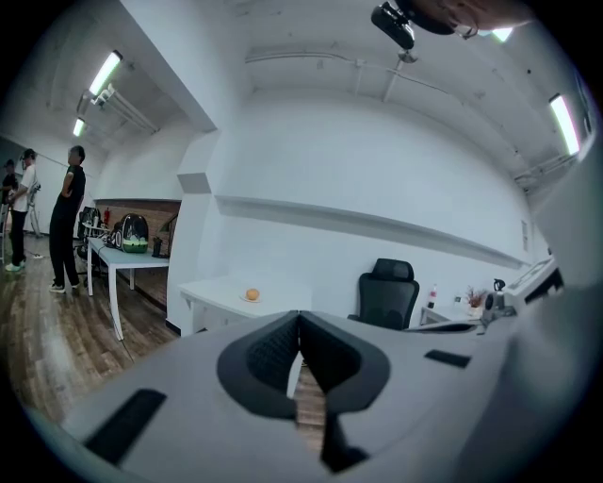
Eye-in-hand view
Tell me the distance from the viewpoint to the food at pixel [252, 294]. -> 77.0 centimeters.
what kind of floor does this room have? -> brown wood-look planks
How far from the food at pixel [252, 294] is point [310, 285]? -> 55.6 centimeters.
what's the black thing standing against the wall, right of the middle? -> an office chair with a headrest
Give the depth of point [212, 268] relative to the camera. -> 126.7 centimeters.
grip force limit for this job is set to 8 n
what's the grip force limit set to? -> 8 n
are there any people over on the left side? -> yes, there are people standing over on the left.
